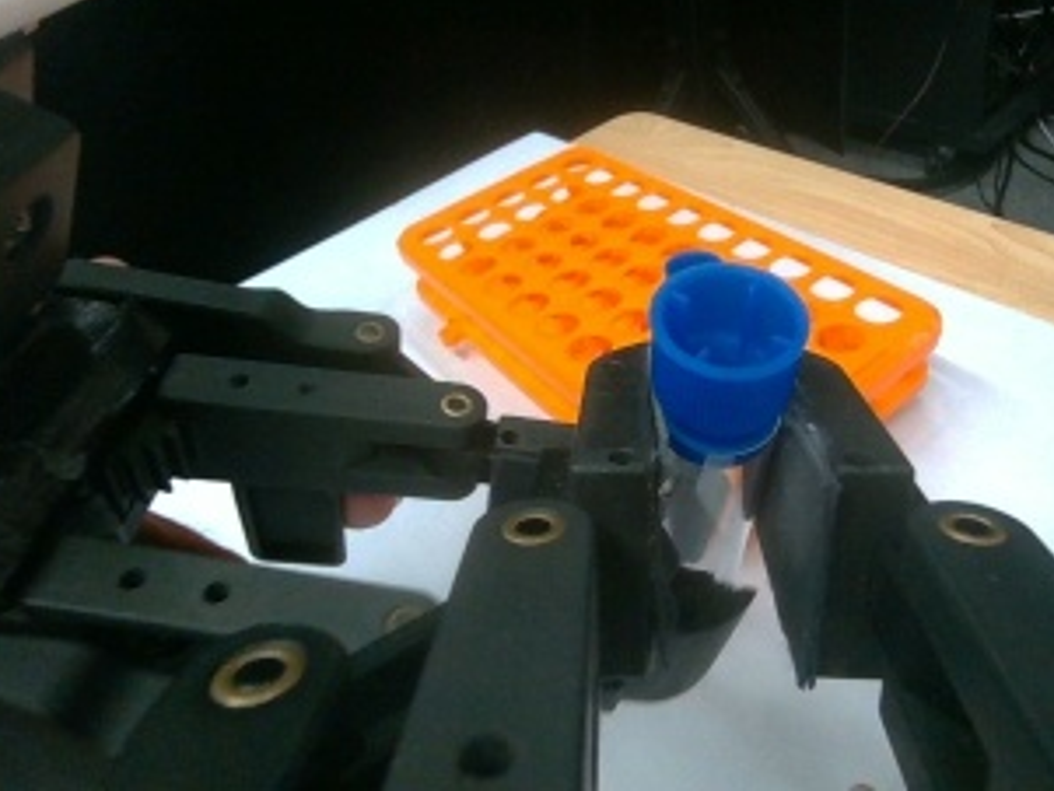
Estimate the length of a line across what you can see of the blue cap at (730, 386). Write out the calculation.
True size ≈ 1.8 cm
Edges: (730, 264), (730, 456)
Apparent size = 456 - 264 = 192 px
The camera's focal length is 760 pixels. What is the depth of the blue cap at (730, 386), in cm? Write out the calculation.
Depth = focal length × true size / apparent size = 760 × 1.8 / 192 = 7.1 cm
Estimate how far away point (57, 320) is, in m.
0.11
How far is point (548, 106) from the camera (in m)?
1.38
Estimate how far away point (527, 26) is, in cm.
128.0
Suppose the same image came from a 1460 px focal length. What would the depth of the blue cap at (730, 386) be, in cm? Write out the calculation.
Depth = focal length × true size / apparent size = 1460 × 1.8 / 192 = 13.7 cm
